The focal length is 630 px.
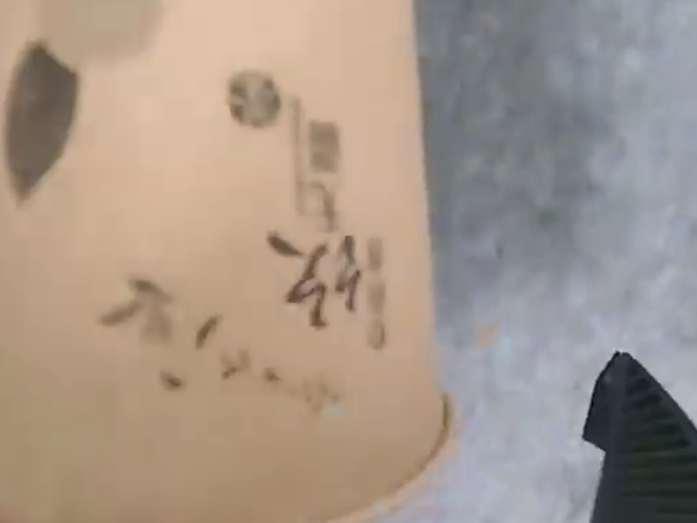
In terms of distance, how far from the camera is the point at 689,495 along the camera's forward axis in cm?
8.6

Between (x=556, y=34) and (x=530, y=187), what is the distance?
0.036 m

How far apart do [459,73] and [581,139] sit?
40 mm

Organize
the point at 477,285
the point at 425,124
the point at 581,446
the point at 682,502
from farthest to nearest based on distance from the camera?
the point at 581,446
the point at 477,285
the point at 425,124
the point at 682,502

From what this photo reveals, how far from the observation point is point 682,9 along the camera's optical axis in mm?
150

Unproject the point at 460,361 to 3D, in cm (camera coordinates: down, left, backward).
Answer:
(2.7, -3.0, -16.6)

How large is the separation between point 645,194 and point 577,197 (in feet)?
0.076

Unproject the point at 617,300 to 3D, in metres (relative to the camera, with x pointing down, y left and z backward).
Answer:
(0.011, -0.078, -0.179)

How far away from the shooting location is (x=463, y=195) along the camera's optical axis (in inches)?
5.86

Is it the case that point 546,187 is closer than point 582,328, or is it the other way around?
point 546,187

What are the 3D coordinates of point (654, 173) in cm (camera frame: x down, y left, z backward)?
(-2.4, -8.3, -16.6)

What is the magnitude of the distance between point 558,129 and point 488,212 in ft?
0.087

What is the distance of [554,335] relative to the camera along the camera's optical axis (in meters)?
0.175

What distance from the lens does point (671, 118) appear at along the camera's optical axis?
0.161m

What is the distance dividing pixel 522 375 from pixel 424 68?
0.091 metres

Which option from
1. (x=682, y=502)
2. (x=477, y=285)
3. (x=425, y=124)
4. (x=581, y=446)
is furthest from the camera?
(x=581, y=446)

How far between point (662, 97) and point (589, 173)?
0.027 meters

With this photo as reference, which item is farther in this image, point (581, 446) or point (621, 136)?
point (581, 446)

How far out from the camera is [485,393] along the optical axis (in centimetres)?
17.4

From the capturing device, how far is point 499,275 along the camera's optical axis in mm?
161

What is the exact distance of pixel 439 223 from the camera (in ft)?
0.489

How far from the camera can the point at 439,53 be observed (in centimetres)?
13.4
